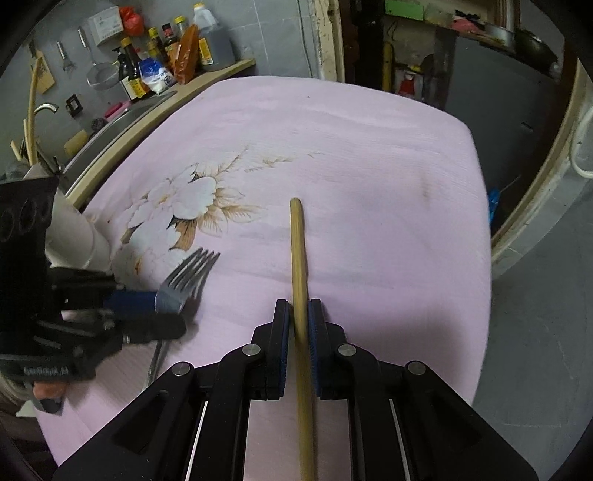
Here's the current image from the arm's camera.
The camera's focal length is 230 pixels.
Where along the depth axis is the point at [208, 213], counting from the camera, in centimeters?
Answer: 18.0 cm
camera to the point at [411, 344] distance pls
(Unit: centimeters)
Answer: 10.2 cm
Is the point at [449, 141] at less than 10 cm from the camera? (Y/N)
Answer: N
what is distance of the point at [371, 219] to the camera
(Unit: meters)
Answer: 0.150 m
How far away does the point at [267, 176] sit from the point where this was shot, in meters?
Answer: 0.191 m
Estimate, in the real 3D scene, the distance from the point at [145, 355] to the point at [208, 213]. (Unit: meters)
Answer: 0.125 m
